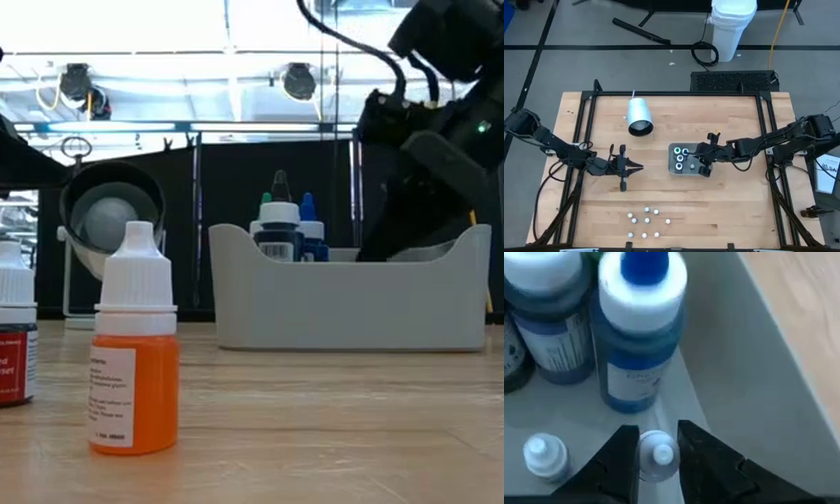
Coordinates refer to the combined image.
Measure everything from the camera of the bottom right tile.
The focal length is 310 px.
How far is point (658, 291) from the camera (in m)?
0.090
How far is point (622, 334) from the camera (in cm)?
10.5
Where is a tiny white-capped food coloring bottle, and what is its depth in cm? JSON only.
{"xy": [543, 456], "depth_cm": 13.2}
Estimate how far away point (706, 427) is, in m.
0.174
